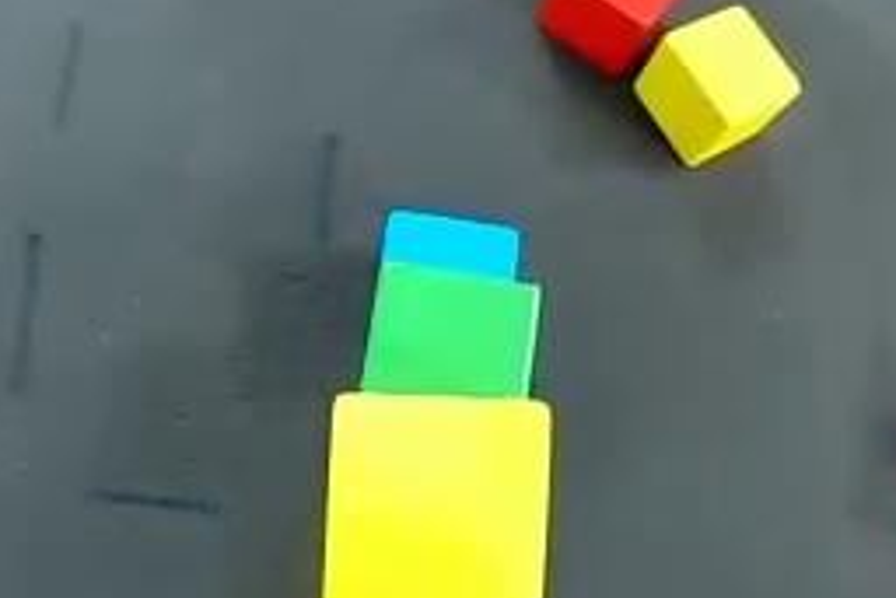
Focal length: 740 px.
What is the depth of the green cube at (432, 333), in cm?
13.3
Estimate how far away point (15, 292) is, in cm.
19.1
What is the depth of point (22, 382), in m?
0.189
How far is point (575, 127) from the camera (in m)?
0.196
